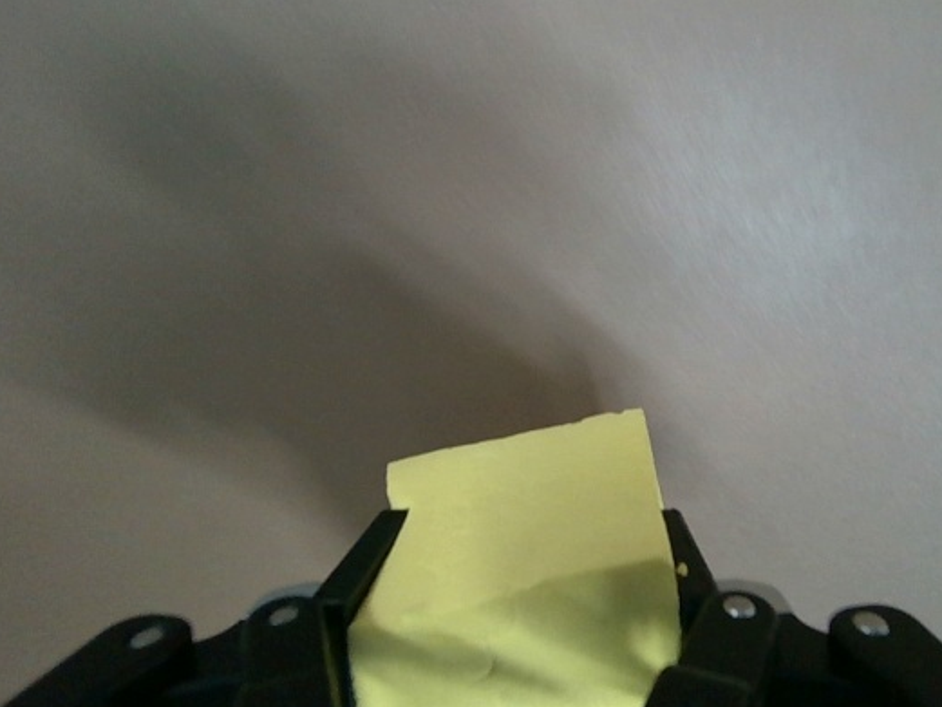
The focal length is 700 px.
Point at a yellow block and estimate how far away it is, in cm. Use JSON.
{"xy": [523, 595], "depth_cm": 11.7}
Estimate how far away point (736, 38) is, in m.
0.174
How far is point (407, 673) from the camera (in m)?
0.115
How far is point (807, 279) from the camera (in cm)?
18.8
